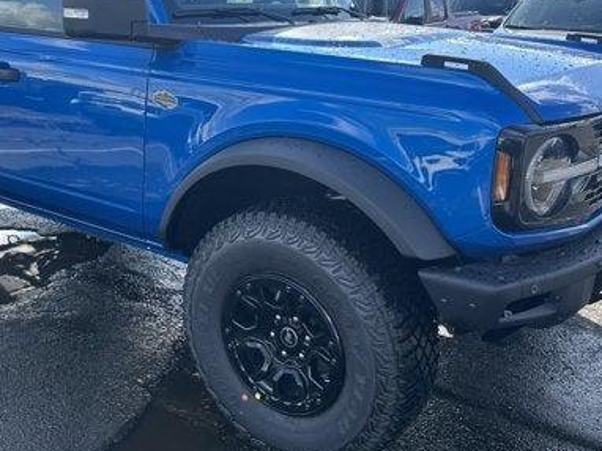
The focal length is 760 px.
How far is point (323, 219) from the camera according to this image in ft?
8.80

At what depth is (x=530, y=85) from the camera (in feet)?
8.38

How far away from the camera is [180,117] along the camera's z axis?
2849 mm

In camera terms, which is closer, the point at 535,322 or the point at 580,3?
the point at 535,322

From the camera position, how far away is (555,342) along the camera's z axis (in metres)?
3.99

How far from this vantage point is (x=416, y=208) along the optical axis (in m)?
2.45

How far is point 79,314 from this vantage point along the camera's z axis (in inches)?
157

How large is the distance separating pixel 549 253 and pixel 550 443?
90 cm

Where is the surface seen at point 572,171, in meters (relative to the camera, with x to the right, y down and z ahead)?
(0.88, -0.18, 2.56)

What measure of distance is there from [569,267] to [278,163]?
100 centimetres

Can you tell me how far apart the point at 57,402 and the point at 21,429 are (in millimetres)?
220

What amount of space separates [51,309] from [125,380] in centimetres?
89

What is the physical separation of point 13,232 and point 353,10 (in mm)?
2777

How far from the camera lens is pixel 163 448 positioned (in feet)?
9.49

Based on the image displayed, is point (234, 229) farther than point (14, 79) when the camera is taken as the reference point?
No

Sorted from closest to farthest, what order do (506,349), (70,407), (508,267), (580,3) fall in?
(508,267) → (70,407) → (506,349) → (580,3)

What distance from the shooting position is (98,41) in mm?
3084

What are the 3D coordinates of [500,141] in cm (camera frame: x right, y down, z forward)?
(59, -25, 232)

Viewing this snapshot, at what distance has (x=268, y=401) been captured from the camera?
2.88 meters

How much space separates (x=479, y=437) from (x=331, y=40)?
166 centimetres

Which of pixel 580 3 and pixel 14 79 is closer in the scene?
pixel 14 79

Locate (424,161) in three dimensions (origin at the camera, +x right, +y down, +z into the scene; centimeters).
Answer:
(38, -20, 241)

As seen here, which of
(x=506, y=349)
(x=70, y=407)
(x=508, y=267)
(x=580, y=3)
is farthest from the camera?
(x=580, y=3)
